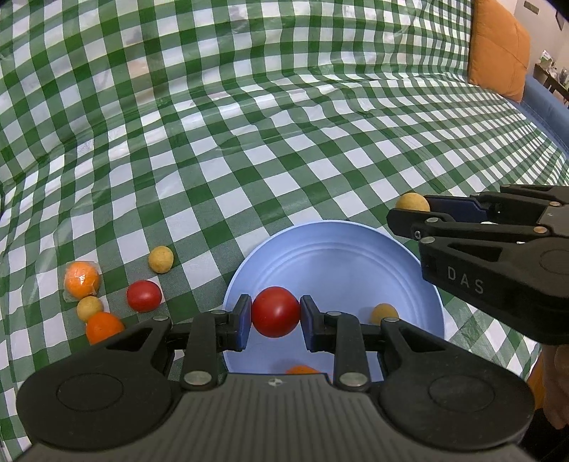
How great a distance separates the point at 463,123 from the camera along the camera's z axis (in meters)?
0.460

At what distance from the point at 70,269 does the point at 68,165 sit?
22.7 centimetres

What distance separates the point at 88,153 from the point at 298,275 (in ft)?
1.230

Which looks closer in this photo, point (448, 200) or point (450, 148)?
point (448, 200)

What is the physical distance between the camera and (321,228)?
254 mm

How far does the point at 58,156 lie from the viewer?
0.323 metres

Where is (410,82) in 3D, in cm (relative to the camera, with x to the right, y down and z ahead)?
(32.2, -37.3, 49.9)

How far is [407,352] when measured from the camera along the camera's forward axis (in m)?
0.068

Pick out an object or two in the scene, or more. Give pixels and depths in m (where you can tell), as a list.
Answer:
- light blue bowl (320,263): 0.252 m
- wrapped orange fruit (82,279): 0.202 m
- small yellow ball (383,313)
- red tomato (144,296): 0.214 m
- orange cushion (498,46)

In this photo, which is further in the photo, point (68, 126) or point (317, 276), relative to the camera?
point (68, 126)

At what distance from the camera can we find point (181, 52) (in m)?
0.339

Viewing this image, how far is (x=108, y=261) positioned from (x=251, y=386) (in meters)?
0.256

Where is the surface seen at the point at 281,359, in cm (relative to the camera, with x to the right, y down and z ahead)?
(0.3, 10.1, 20.3)

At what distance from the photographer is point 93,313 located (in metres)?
0.196

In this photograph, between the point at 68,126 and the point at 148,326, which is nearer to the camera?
the point at 148,326

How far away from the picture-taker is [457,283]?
0.284 ft

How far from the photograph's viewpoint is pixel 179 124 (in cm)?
35.7

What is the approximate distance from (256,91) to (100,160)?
0.285 metres
